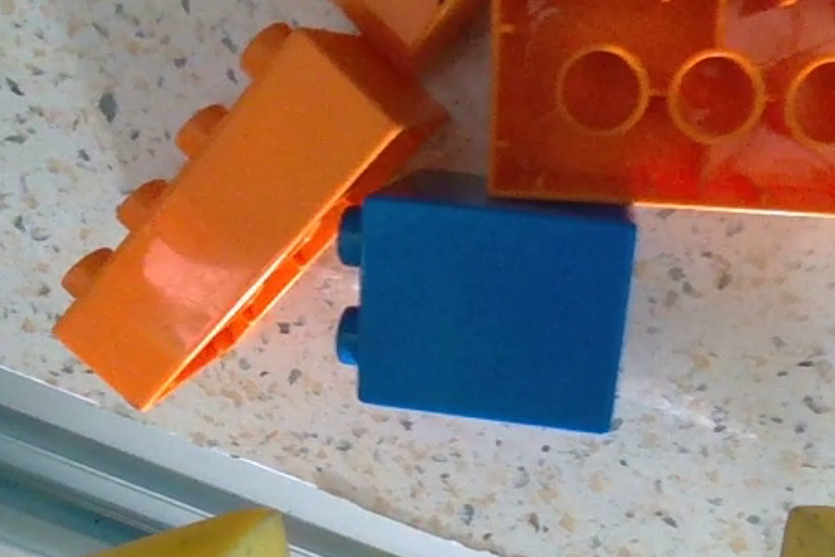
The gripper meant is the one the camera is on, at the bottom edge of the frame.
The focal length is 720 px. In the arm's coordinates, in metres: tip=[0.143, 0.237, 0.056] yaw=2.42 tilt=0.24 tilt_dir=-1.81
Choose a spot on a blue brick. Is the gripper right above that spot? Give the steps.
Blue brick: pixel (486, 316)
Where the gripper would land: (559, 397)
Gap right in the image ≈ -0.008 m
Gap up in the image ≈ 0.026 m
Image right, in the arm's axes = (cos(yaw), sin(yaw)) = (cos(2.42), sin(2.42)) = (-0.751, 0.661)
Image up, in the arm's axes = (-sin(yaw), cos(yaw)) = (-0.661, -0.751)
Move = gap right · image right + gap up · image up = -0.008 · (-0.751, 0.661) + 0.026 · (-0.661, -0.751) = (-0.011, -0.025) m
Goal = tip + move = (0.143, 0.237) + (-0.011, -0.025) = (0.132, 0.212) m
Length of the move = √((-0.011)² + (-0.025)²) = 0.027 m
Lined up (within 0.02 m)? 0.027 ≥ 0.02, so no
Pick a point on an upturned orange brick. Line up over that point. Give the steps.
Upturned orange brick: pixel (731, 98)
Where the gripper would land: (559, 397)
Gap right in the image ≈ 0.027 m
Gap up in the image ≈ 0.056 m
Image right, in the arm's axes = (cos(yaw), sin(yaw)) = (cos(2.42), sin(2.42)) = (-0.751, 0.661)
Image up, in the arm's axes = (-sin(yaw), cos(yaw)) = (-0.661, -0.751)
Move = gap right · image right + gap up · image up = 0.027 · (-0.751, 0.661) + 0.056 · (-0.661, -0.751) = (-0.057, -0.024) m
Goal = tip + move = (0.143, 0.237) + (-0.057, -0.024) = (0.086, 0.213) m
Length of the move = √((-0.057)² + (-0.024)²) = 0.062 m
Lined up before moving (within 0.02 m)? 0.062 ≥ 0.02, so no
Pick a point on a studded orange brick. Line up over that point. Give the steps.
Studded orange brick: pixel (237, 207)
Where the gripper would land: (559, 397)
Gap right in the image ≈ -0.043 m
Gap up in the image ≈ 0.042 m
Image right, in the arm's axes = (cos(yaw), sin(yaw)) = (cos(2.42), sin(2.42)) = (-0.751, 0.661)
Image up, in the arm's axes = (-sin(yaw), cos(yaw)) = (-0.661, -0.751)
Move = gap right · image right + gap up · image up = -0.043 · (-0.751, 0.661) + 0.042 · (-0.661, -0.751) = (0.005, -0.060) m
Goal = tip + move = (0.143, 0.237) + (0.005, -0.060) = (0.148, 0.177) m
Length of the move = √(0.005² + (-0.060)²) = 0.060 m
Lined up before moving (within 0.02 m)? 0.060 ≥ 0.02, so no
